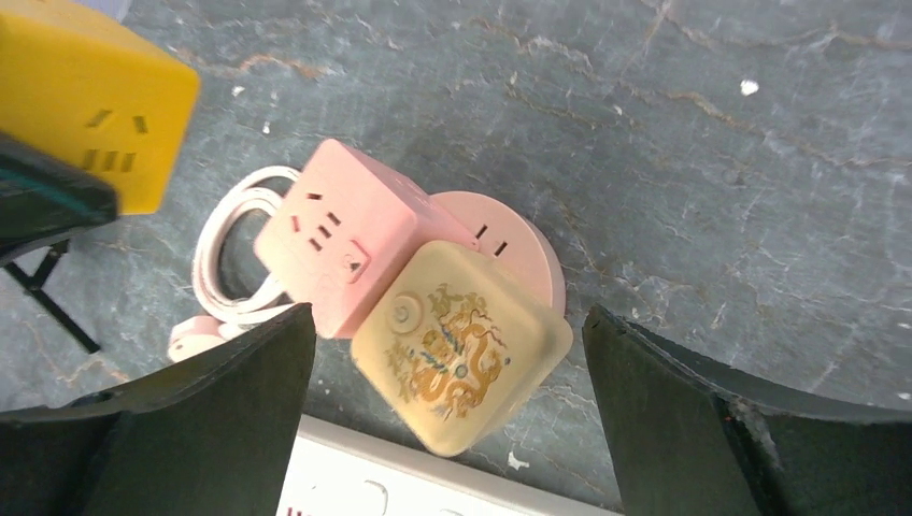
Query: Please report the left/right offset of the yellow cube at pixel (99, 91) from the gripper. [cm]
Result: Left: 10.4 cm.
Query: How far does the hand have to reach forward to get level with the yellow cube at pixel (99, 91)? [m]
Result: Roughly 0.044 m.
